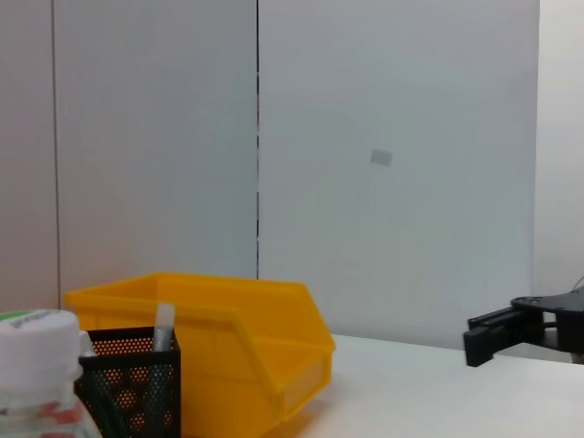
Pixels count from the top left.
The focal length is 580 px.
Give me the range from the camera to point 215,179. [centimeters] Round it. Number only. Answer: 81
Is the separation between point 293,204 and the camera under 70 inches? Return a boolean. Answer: True
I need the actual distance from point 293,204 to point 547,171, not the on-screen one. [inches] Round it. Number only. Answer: 52
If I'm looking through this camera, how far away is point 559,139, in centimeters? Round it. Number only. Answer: 191
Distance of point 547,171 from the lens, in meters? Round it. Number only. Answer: 1.93
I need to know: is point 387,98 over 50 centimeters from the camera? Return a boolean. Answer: True
